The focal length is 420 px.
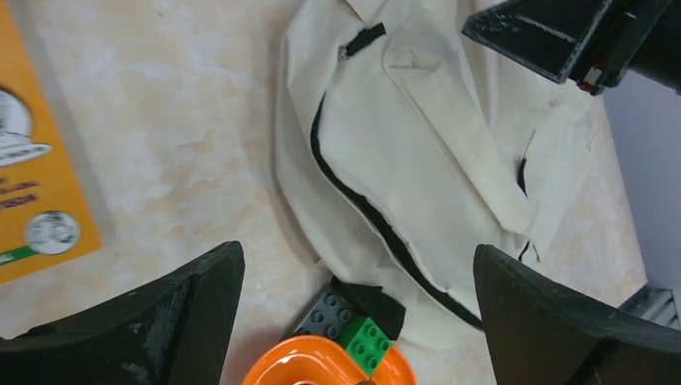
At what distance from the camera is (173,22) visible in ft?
0.981

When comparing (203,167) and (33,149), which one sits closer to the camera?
(33,149)

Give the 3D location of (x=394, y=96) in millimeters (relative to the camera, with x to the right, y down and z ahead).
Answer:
(50, -89, 391)

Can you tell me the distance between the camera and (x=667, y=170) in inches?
25.78

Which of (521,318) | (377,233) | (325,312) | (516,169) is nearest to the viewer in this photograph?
(521,318)

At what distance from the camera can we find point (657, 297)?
661mm

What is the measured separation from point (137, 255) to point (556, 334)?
9.73 inches

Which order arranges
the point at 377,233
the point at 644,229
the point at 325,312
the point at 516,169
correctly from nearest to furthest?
the point at 377,233
the point at 325,312
the point at 516,169
the point at 644,229

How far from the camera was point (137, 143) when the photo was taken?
274mm

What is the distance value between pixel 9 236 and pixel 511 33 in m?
0.305

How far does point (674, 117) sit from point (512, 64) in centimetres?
40.2

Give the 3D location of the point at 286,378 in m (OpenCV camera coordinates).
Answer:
(-0.036, 0.124, 0.279)

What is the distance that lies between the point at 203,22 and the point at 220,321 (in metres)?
0.254

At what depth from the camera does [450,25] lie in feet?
1.382

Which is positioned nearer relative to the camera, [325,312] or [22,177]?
[22,177]

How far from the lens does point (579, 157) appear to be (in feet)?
1.668

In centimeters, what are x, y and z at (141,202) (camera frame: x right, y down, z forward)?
(-12.5, 0.7, 27.0)

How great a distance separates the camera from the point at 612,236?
0.607 m

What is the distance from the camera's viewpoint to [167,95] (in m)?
0.290

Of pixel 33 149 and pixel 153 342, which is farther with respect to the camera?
pixel 33 149

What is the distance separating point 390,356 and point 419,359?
5.9cm

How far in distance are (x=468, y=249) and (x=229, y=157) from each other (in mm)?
251

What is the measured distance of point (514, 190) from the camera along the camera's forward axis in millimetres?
428
